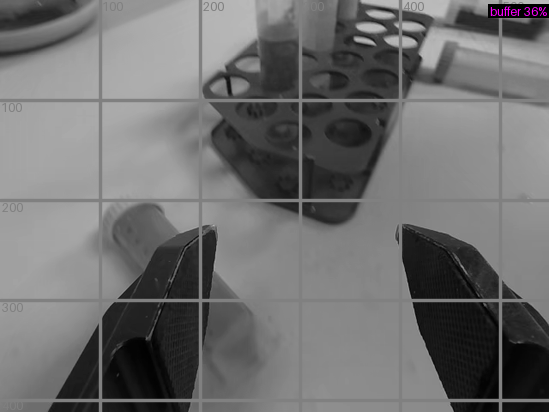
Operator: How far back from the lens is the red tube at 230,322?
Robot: approx. 0.146 meters
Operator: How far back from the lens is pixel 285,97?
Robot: approx. 0.227 meters
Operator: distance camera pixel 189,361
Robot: approx. 0.074 meters
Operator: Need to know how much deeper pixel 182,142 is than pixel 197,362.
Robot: approx. 0.186 meters
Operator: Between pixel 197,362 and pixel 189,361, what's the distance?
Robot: approx. 0.007 meters
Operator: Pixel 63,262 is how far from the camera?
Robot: approx. 0.194 meters
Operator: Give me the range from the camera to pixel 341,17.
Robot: approx. 0.310 meters
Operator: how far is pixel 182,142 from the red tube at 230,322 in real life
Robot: approx. 0.165 meters
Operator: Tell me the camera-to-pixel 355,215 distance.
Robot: approx. 0.215 meters
